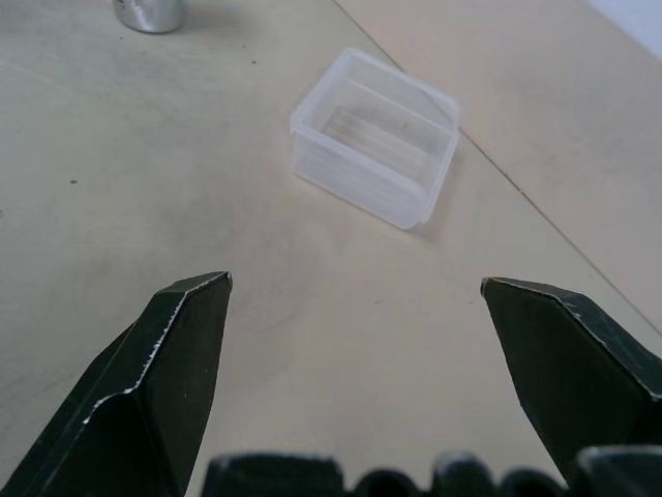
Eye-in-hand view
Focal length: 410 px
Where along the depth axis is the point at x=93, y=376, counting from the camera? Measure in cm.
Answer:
about 6.0 cm
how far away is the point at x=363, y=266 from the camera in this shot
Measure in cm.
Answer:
about 25.3 cm
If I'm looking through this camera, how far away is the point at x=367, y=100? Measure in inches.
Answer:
about 12.7 in
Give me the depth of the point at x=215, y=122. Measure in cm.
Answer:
about 28.1 cm
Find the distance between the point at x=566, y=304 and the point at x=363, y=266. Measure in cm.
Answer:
about 18.2 cm
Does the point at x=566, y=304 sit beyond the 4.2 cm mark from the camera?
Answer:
yes
